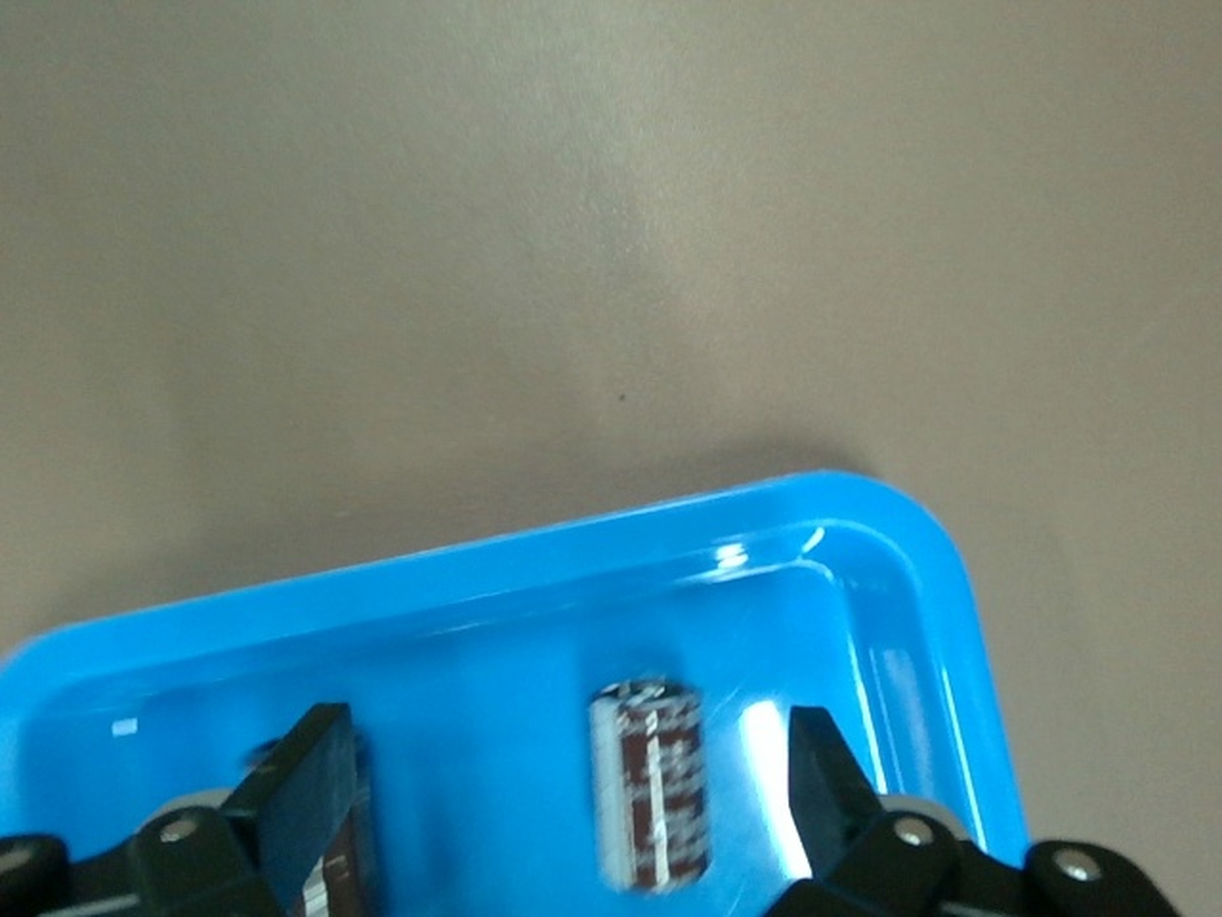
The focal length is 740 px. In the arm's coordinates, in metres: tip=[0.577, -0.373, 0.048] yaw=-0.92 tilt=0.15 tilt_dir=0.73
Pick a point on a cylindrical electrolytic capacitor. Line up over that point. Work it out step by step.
Cylindrical electrolytic capacitor: pixel (652, 782)
Going straight down, the gripper lands at: (584, 693)
Offset right in the image ~ 0.019 m
Offset up in the image ~ -0.015 m
Image right, in the arm's axes = (cos(yaw), sin(yaw)) = (cos(-0.92), sin(-0.92)) = (0.606, -0.796)
Image up, in the arm's axes = (-sin(yaw), cos(yaw)) = (0.796, 0.606)
Move = offset right * image right + offset up * image up = 0.019 * (0.606, -0.796) + (-0.015) * (0.796, 0.606) = (0.000, -0.024) m
Goal = tip + move = (0.577, -0.373) + (0.000, -0.024) = (0.577, -0.397) m
Distance to move = sqrt(0.000**2 + (-0.024)**2) = 0.024 m
Lined up before the move (within 0.02 m)? 0.024 >= 0.02, so no
